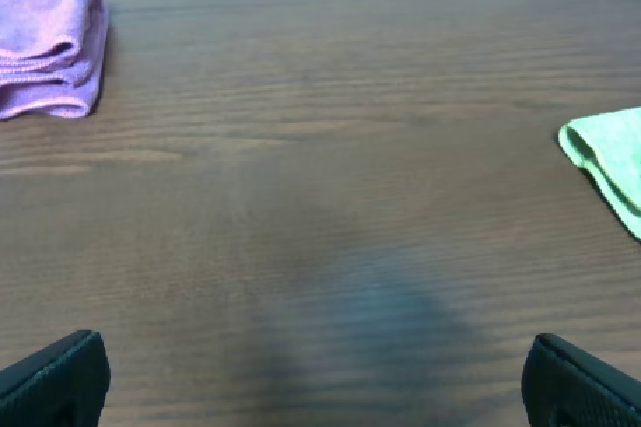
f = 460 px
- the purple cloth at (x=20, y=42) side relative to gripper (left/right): left
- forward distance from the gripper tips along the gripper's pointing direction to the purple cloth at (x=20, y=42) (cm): 27.7
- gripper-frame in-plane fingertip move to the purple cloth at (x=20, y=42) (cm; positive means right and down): -21.5, -2.7
